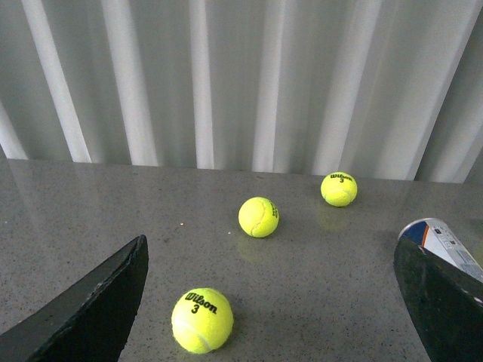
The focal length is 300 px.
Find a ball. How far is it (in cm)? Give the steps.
Location: (201, 318)
Opposite edges: (171, 320), (233, 320)
Size in the image = 233 - 171 = 62 px
Actual size ≈ 6.7 cm
Depth = focal length * actual size / size in the image = 300 * 6.7 / 62 = 32.4 cm
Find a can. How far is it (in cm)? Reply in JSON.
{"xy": [430, 233], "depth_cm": 41.1}
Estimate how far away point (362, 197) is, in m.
0.641
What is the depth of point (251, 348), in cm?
34.3
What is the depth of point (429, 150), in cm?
69.4
